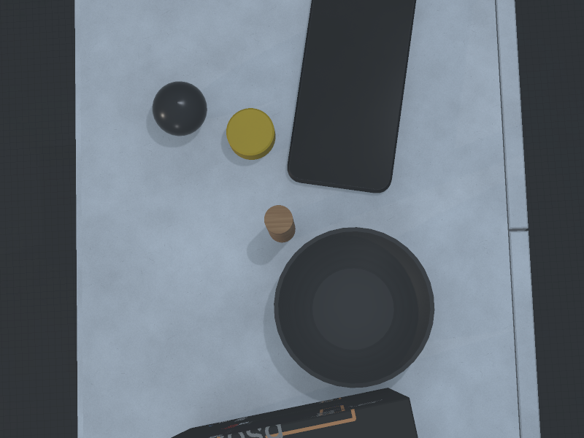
Tell me the distance between the camera and the cylinder at x=250, y=133.
0.802 meters
Next, the distance between the bowl at x=354, y=307 and the ball at x=179, y=108.
0.190 meters
Camera-to-ball at x=179, y=108 range?
0.787 meters
What distance separates the bowl at x=354, y=307 from the camera?
0.800 meters
Give the depth of pixel x=229, y=214 relative to the camera.
0.815 meters
Tell me: pixel x=224, y=264 or pixel x=65, y=169, which is nearer the camera?
pixel x=224, y=264
Distance between the cylinder at x=250, y=133 and pixel x=229, y=214 please
0.062 meters
